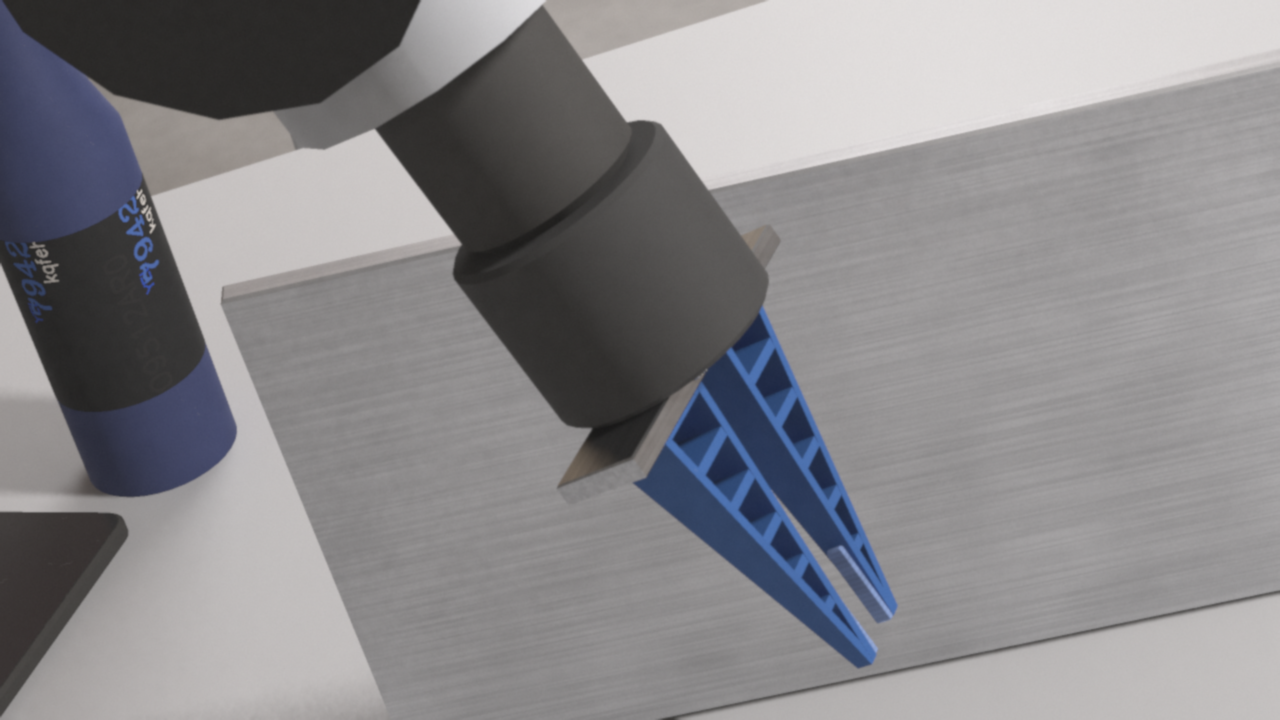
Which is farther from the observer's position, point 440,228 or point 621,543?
point 440,228

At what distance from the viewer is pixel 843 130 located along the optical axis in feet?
3.97

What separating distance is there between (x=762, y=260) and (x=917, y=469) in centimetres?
16.1

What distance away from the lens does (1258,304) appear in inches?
32.46

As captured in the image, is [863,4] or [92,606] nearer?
[92,606]

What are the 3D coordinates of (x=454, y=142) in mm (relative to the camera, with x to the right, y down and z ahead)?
(-41, -49, 647)

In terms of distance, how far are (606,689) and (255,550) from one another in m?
0.20

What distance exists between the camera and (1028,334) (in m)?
0.83

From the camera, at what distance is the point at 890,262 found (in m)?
0.81

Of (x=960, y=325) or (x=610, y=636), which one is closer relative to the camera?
(x=960, y=325)

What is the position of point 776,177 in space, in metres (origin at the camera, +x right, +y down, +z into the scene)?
(0.037, -0.050, 0.787)

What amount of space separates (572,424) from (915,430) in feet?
0.62

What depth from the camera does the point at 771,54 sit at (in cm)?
128.2

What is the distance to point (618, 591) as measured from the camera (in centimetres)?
87.8

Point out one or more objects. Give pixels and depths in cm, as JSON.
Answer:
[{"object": "laptop", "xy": [939, 363], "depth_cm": 83.0}]

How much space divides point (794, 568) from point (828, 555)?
0.083 ft

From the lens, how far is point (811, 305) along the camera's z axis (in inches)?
32.06

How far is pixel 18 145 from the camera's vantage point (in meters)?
1.02
